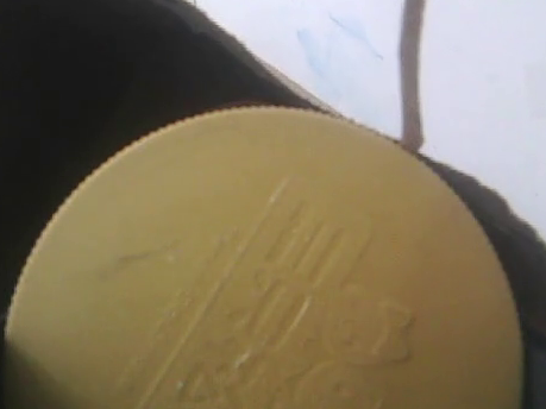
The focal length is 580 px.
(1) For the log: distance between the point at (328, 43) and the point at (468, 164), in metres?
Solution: 0.141 m
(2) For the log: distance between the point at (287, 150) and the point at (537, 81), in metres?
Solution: 0.441 m
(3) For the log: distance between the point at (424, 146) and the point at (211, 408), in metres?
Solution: 0.396 m
